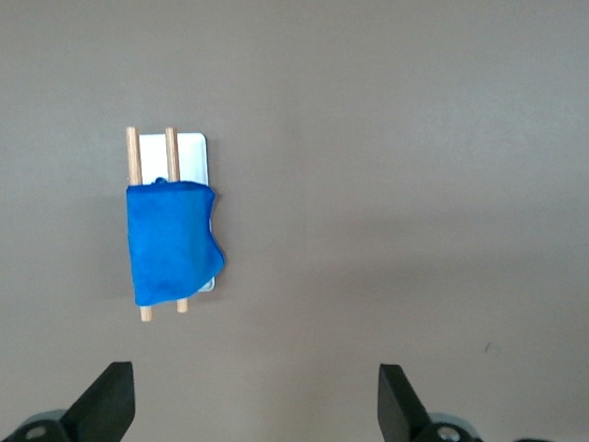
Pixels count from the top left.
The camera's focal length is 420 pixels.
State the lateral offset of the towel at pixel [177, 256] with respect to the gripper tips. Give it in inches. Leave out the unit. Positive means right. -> -4.9
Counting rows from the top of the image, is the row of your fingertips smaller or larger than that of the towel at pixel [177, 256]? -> larger
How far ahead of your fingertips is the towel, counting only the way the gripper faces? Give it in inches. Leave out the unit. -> 14.6
